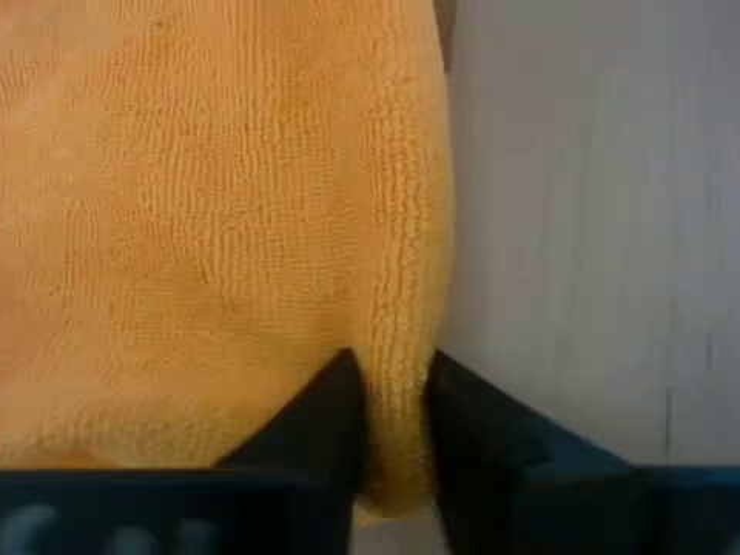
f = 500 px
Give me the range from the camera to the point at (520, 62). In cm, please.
12.7
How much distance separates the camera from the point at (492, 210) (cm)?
12.1
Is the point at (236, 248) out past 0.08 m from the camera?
Yes
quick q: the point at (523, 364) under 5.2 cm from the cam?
No
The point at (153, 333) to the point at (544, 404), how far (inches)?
3.8
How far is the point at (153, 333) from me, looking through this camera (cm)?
12.8
